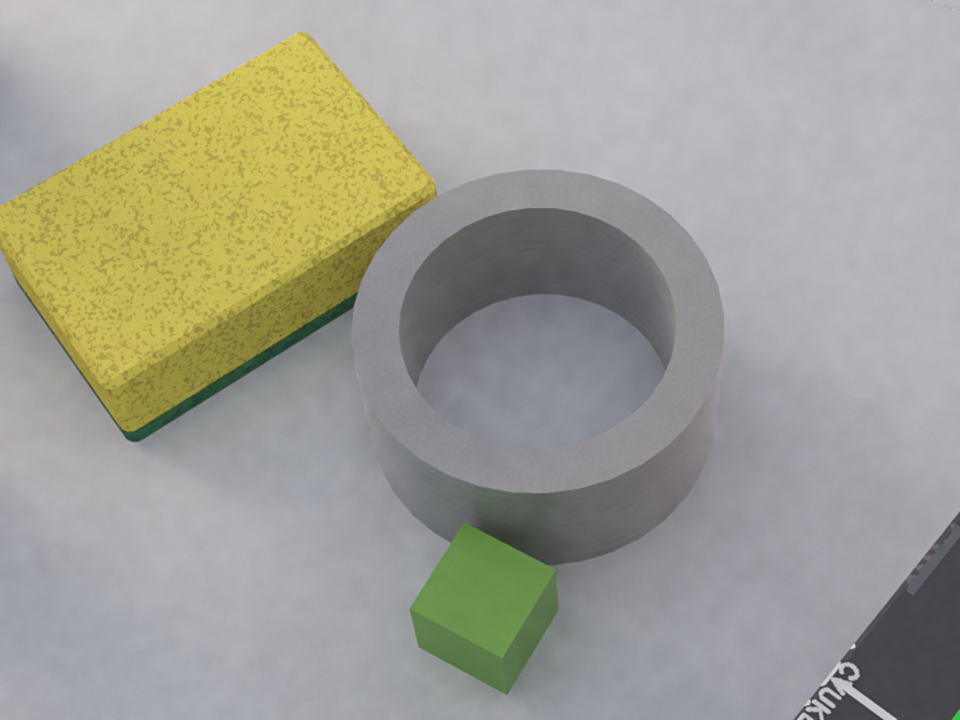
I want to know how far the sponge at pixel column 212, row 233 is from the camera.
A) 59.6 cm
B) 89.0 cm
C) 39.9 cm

A

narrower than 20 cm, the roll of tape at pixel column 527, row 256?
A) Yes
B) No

A

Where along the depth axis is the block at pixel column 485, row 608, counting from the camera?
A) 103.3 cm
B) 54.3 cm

B

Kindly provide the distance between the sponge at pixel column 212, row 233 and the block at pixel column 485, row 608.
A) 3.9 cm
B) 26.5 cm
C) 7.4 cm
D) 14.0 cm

D

